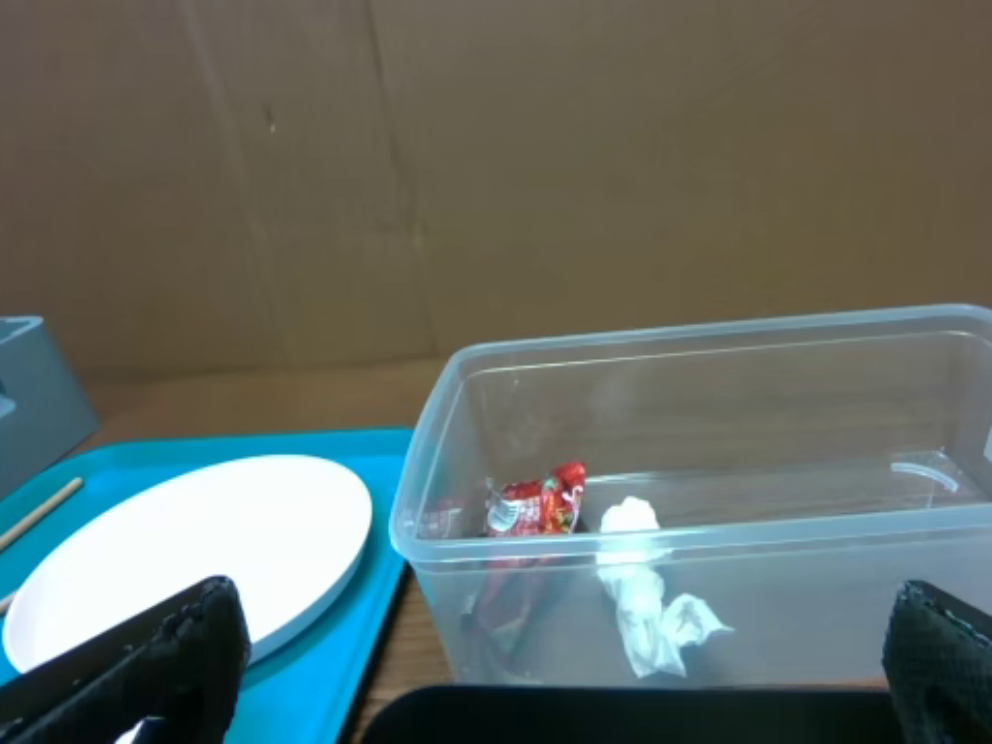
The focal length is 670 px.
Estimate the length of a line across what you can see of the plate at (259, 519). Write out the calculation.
Real size ~ 17.9 cm
Edge pixels: (37, 567), (357, 555)
Size in the image = sqrt((357 - 37)**2 + (567 - 555)**2) = 320 px
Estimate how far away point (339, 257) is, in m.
0.610
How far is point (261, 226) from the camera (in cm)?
59.9
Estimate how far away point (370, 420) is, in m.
0.550
